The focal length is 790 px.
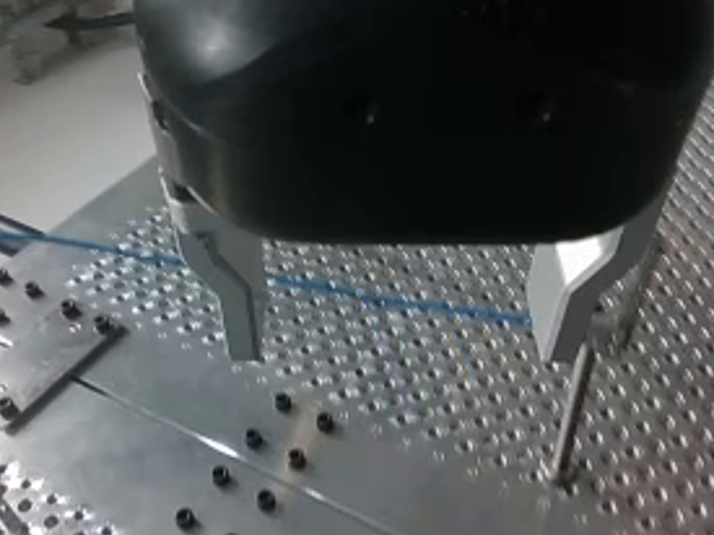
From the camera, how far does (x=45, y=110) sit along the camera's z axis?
2.111 m

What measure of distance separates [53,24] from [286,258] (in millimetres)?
1966

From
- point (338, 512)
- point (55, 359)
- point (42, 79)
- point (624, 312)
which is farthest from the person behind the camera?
point (42, 79)

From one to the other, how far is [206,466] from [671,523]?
0.816 ft

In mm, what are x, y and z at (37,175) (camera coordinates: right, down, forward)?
(-765, -220, 1891)

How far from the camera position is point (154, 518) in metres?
0.411

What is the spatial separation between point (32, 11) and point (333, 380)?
201.1cm

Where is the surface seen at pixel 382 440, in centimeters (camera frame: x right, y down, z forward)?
(1.5, 9.9, 44.8)

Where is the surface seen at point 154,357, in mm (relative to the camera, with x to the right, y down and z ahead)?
(-130, 57, 501)

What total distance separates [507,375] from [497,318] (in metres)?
0.048

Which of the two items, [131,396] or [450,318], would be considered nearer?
[131,396]

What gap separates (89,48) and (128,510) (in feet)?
7.247

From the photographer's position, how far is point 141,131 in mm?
2015

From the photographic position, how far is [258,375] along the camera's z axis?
487mm

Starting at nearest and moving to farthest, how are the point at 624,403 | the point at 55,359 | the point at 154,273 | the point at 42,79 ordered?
the point at 624,403 < the point at 55,359 < the point at 154,273 < the point at 42,79

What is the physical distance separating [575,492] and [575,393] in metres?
0.069

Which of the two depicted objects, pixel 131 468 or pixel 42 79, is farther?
pixel 42 79

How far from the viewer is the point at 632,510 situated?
1.345ft

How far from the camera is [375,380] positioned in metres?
0.482

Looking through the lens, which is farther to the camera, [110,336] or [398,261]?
[398,261]

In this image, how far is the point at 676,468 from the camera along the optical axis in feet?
1.408

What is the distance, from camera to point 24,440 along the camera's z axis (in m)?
0.452

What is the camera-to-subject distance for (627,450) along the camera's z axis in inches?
17.33
